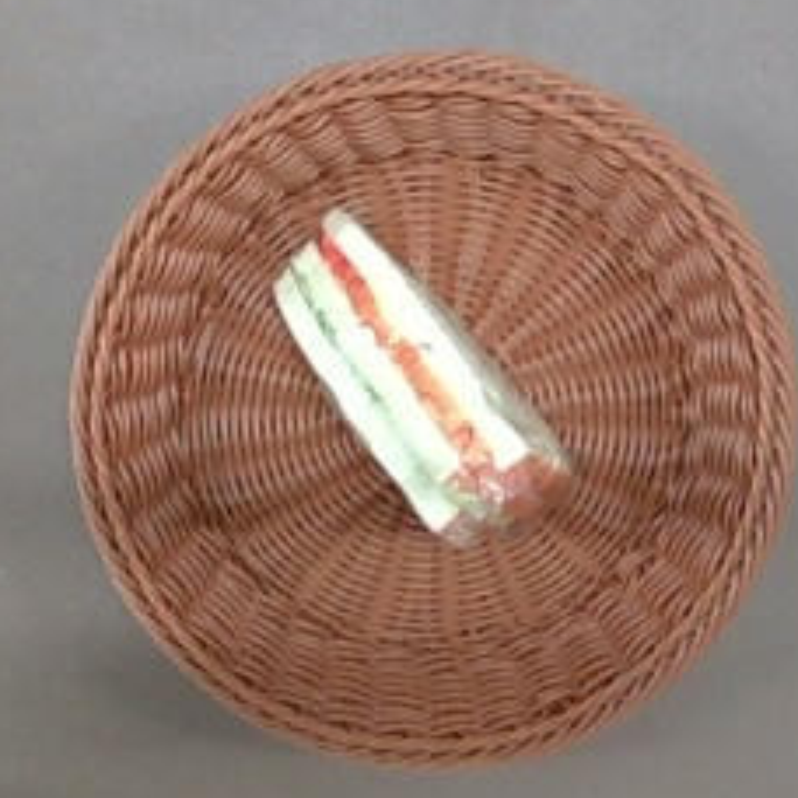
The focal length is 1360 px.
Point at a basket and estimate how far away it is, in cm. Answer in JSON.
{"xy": [197, 558], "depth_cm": 59.3}
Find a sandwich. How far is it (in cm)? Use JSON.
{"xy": [411, 383], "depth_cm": 50.1}
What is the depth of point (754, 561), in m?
0.56
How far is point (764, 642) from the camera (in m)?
0.62
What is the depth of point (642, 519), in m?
0.60
